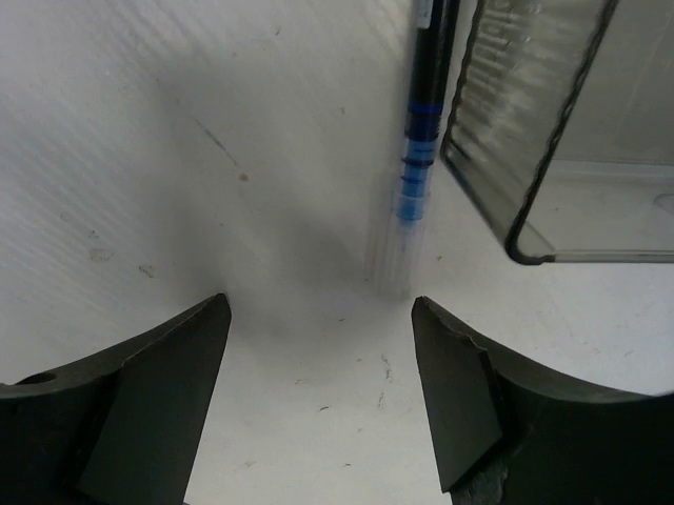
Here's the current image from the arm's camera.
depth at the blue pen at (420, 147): 5 in
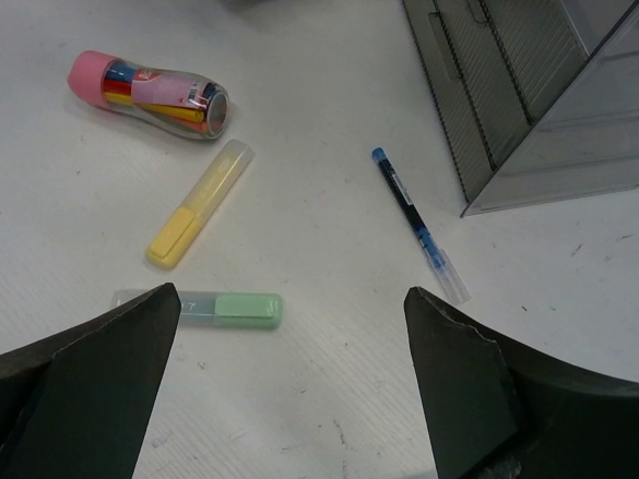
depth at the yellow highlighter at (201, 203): 13 in
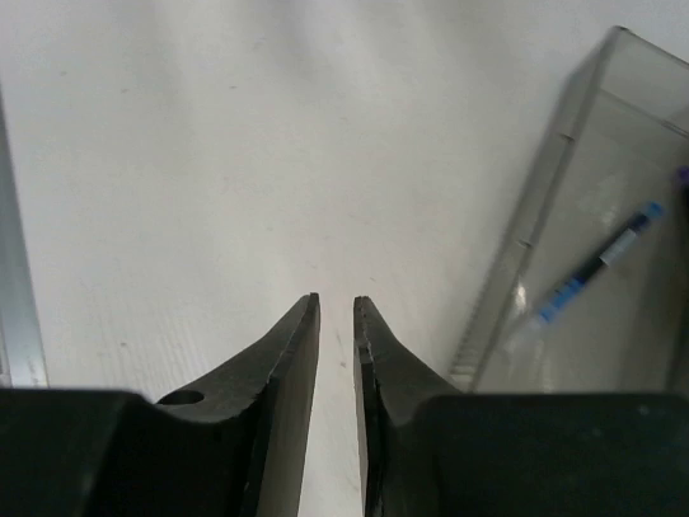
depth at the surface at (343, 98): 12 in
